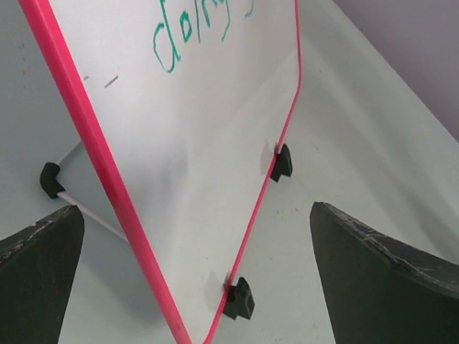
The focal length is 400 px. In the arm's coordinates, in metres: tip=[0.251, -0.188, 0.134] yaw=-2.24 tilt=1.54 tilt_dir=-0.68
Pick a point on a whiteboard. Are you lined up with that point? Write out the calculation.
Whiteboard: at (163, 21)
Going straight down, the gripper lands at: (158, 253)
Gap right in the picture: about -0.029 m
Gap up in the picture: about 0.072 m
Picture right, in the arm's axes = (cos(yaw), sin(yaw)) = (cos(-2.24), sin(-2.24)) = (-0.620, -0.784)
Picture up, in the arm's axes = (-sin(yaw), cos(yaw)) = (0.784, -0.620)
Move = gap right * picture right + gap up * picture up = -0.029 * (-0.620, -0.784) + 0.072 * (0.784, -0.620) = (0.074, -0.022) m
Target = tip + move = (0.251, -0.188) + (0.074, -0.022) = (0.325, -0.210) m
Distance to move = sqrt(0.074^2 + (-0.022)^2) = 0.077 m
Lined up (within 0.02 m)? 0.077 >= 0.02, so no
